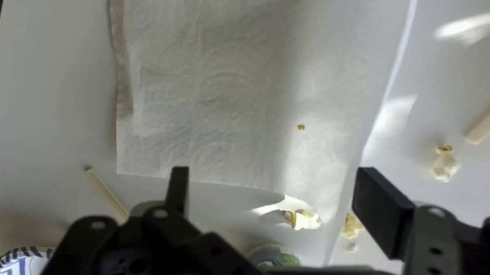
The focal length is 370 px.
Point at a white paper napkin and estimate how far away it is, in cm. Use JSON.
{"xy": [219, 79], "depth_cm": 27.8}
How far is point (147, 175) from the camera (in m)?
0.337
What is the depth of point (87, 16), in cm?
27.4
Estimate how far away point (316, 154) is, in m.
0.292
